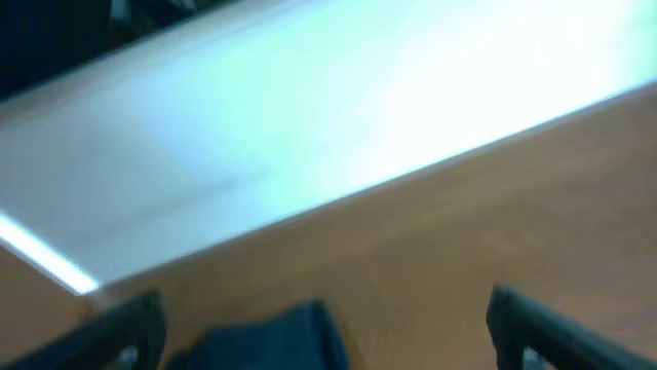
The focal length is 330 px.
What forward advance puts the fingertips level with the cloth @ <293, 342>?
237 millimetres
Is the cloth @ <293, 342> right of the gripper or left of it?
left
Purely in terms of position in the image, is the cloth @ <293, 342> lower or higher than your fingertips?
lower
